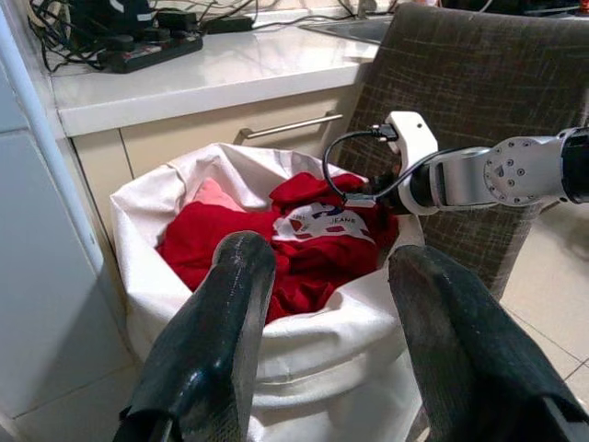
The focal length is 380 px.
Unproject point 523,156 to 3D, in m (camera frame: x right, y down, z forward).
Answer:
(0.183, -0.053, 0.302)

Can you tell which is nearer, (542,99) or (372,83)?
(542,99)

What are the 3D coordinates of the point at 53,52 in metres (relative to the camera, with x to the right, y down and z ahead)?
(-0.438, -0.303, 0.665)

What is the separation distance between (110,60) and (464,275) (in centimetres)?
67.5

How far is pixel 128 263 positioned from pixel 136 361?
0.167 m

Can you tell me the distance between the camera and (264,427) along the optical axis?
0.316 meters

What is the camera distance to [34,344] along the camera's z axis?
0.344 metres

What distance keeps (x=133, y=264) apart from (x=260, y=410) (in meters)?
0.162

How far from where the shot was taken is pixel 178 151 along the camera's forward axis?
0.561 m

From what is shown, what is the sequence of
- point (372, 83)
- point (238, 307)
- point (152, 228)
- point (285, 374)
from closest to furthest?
point (238, 307) → point (285, 374) → point (152, 228) → point (372, 83)

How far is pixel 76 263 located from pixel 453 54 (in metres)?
0.560

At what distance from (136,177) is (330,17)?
807mm

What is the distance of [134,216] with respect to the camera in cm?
40.4

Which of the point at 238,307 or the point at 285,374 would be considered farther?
the point at 285,374

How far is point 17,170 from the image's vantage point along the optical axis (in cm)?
27.4

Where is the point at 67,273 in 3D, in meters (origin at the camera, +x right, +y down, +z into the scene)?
(-0.207, 0.048, 0.333)

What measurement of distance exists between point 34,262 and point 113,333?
0.120 m

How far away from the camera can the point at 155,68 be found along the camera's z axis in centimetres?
61.0

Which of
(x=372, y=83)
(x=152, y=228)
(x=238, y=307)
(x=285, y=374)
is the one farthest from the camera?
(x=372, y=83)

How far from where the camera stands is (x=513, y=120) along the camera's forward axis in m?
0.493

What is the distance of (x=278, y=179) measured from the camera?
1.851ft

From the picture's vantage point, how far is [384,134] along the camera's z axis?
41.8cm

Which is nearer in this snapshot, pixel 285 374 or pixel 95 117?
pixel 285 374
